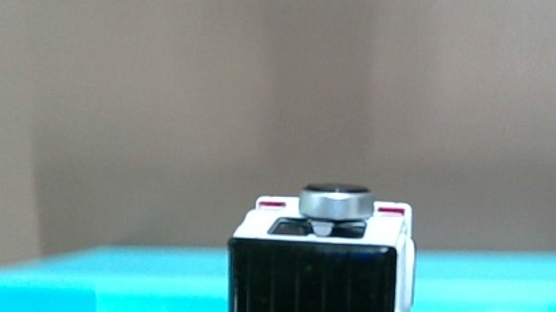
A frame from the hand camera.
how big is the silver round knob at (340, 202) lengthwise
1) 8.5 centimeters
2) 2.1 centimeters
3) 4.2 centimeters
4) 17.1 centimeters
2
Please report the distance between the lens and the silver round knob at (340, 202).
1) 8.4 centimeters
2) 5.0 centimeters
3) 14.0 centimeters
3
